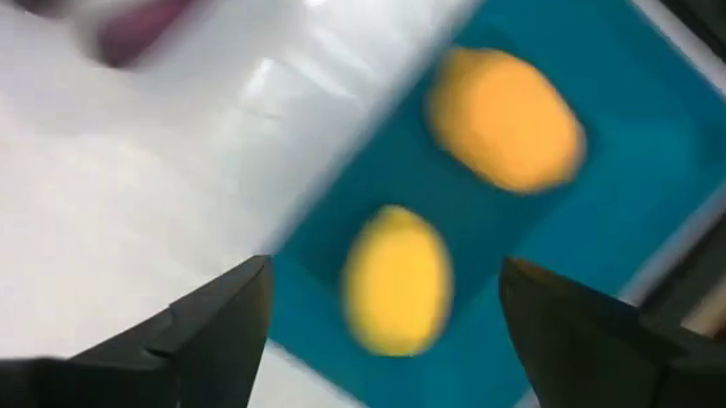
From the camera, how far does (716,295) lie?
0.236 meters

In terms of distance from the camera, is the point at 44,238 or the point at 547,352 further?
the point at 44,238

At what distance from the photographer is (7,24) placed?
190 millimetres

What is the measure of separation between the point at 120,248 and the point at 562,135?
8.60 inches

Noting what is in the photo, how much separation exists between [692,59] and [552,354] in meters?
0.211

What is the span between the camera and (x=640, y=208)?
0.213 m

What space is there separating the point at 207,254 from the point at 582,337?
0.619ft

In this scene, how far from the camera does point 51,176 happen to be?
20.5cm

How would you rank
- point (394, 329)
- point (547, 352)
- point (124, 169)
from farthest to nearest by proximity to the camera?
1. point (124, 169)
2. point (394, 329)
3. point (547, 352)

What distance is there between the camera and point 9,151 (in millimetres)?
200

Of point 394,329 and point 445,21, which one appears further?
point 445,21

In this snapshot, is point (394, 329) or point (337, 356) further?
point (337, 356)

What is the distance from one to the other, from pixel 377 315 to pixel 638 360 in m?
0.126

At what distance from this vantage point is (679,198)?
20.7cm

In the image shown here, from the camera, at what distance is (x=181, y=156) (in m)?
0.209

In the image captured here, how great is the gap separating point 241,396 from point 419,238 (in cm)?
11.8

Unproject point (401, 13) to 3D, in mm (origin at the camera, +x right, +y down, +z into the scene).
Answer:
(19, -93, 205)

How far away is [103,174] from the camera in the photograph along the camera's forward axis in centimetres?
20.7

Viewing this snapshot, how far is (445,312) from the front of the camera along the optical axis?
0.234m

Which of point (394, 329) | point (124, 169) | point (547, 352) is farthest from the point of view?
point (124, 169)

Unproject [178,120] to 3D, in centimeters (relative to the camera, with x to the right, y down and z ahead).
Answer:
(-9.2, -4.2, 20.6)

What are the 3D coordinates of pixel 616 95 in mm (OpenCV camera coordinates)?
(126, -54, 212)

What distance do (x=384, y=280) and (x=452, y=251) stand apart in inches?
2.40
